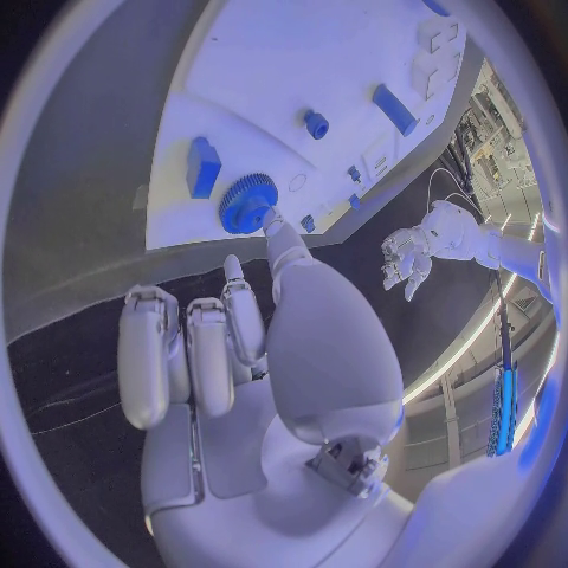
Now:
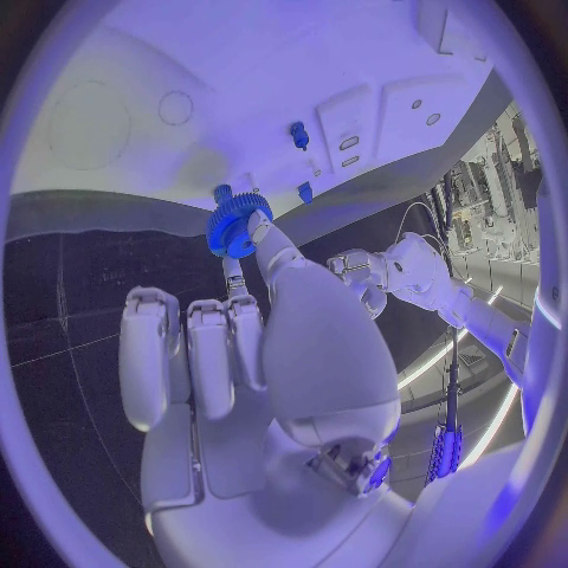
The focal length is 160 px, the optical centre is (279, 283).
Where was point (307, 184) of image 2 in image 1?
[354, 195]
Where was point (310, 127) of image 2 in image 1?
[358, 162]
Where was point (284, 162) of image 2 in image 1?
[343, 186]
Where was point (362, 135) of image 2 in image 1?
[388, 152]
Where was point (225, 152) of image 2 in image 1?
[313, 193]
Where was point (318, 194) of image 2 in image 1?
[362, 196]
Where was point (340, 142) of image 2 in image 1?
[375, 163]
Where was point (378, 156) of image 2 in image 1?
[399, 155]
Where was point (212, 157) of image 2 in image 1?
[306, 199]
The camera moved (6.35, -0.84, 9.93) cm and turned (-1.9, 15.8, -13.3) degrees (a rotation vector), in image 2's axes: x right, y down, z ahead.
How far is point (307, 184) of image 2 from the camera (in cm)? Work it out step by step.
In image 1: (354, 195)
Lens distortion: too large to triangulate
Depth ~ 22.2 cm
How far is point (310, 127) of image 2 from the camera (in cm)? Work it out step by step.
In image 1: (358, 162)
Lens distortion: too large to triangulate
Depth ~ 12.3 cm
